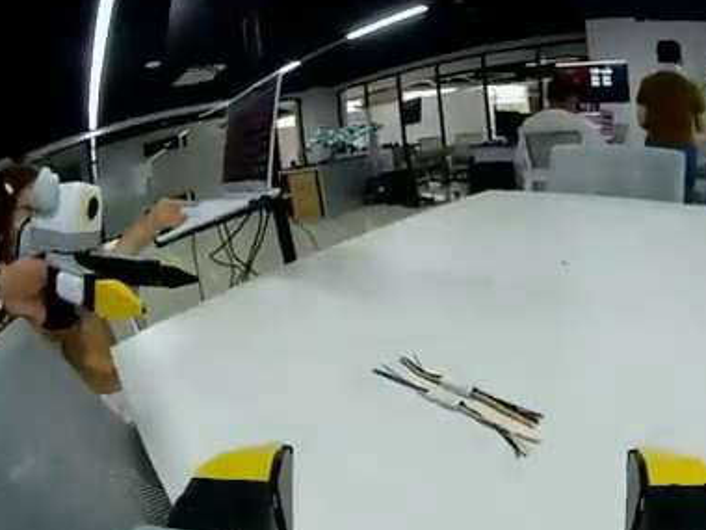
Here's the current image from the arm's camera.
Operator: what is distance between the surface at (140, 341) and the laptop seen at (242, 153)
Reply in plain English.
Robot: Looks like 491 millimetres.
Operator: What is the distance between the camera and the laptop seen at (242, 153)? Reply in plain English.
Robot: Estimated at 883 millimetres.
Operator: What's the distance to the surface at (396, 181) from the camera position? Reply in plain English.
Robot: The surface at (396, 181) sits about 5591 millimetres away.
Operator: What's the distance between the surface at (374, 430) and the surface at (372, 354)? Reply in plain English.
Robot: It's about 122 millimetres.
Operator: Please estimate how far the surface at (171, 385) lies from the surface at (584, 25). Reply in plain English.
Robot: The distance is about 6279 millimetres.
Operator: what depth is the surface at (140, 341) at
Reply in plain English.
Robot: 579 millimetres, roughly.
